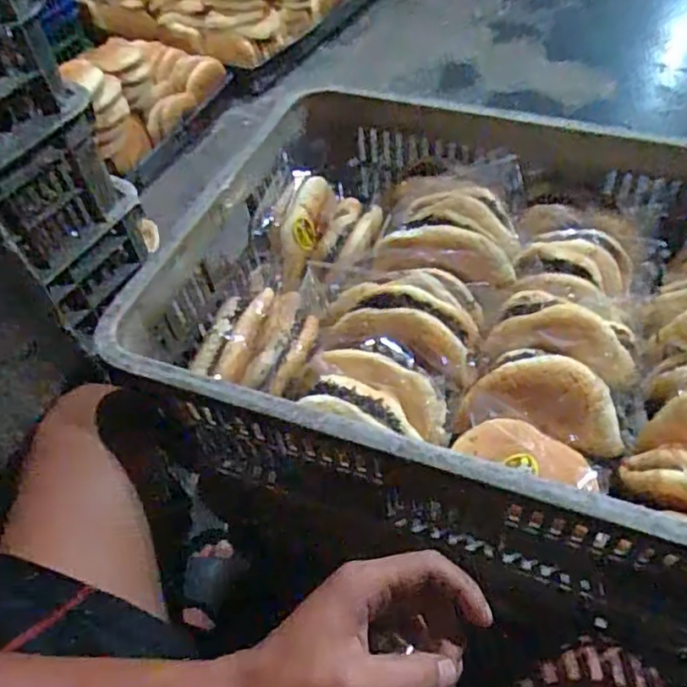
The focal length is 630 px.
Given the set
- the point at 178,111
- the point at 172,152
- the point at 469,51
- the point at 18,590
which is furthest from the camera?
the point at 469,51

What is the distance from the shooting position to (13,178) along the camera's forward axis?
2.382 feet

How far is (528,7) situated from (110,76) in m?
1.252

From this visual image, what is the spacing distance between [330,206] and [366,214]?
0.069 metres

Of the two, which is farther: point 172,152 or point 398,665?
point 172,152

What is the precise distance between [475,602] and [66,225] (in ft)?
2.307

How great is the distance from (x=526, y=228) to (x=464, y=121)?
131mm

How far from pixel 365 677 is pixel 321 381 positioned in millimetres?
294

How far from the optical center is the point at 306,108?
71.3 centimetres

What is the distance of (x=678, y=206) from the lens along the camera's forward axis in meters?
0.633

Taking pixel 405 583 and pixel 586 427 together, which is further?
pixel 586 427

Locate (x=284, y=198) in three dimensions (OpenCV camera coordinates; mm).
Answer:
(-61, -153, 702)

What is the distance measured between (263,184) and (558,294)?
1.085 ft

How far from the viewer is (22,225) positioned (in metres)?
0.756

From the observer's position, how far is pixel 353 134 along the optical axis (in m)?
0.718

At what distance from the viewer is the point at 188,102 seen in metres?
1.703

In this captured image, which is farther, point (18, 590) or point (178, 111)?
point (178, 111)

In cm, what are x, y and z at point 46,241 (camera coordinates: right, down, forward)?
(-35.3, -11.8, 78.9)

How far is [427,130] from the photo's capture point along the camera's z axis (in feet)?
2.296

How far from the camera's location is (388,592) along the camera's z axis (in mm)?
310

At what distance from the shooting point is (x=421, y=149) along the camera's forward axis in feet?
2.328

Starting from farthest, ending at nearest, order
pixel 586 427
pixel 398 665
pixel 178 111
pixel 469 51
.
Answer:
pixel 469 51 → pixel 178 111 → pixel 586 427 → pixel 398 665

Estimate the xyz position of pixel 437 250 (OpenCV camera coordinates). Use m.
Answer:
(0.093, -0.087, 0.614)
